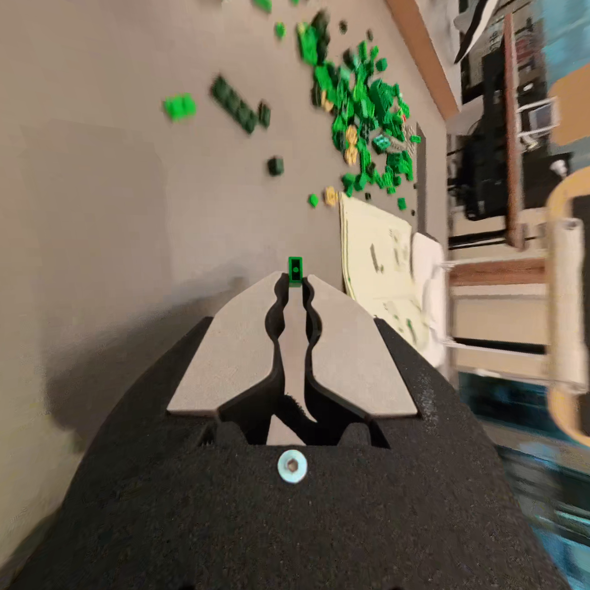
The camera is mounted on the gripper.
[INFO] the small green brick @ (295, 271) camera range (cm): 14.3
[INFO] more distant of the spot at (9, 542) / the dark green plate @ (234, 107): dark green plate @ (234, 107)
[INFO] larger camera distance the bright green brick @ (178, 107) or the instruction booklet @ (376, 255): instruction booklet
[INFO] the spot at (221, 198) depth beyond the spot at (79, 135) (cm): 4.6
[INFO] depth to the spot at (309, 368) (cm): 7.4
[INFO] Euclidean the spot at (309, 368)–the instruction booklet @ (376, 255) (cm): 24.6
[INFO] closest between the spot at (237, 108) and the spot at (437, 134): spot at (237, 108)
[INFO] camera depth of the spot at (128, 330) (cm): 11.4
